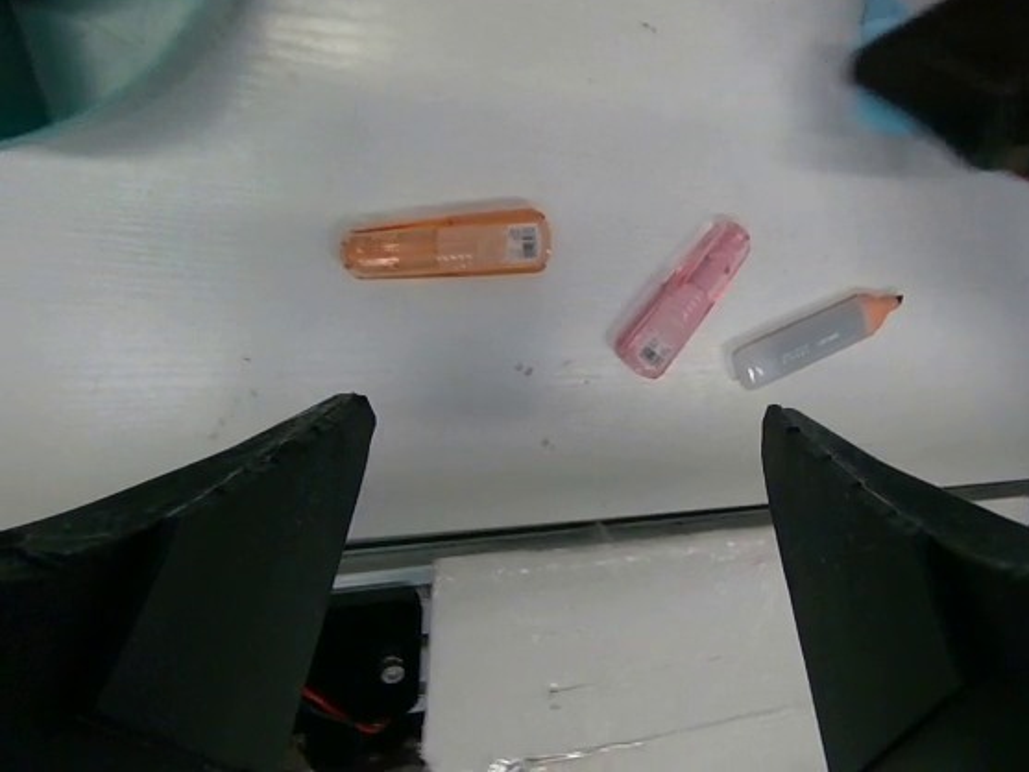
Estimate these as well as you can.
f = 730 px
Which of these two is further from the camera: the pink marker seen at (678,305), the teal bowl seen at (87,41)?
the pink marker

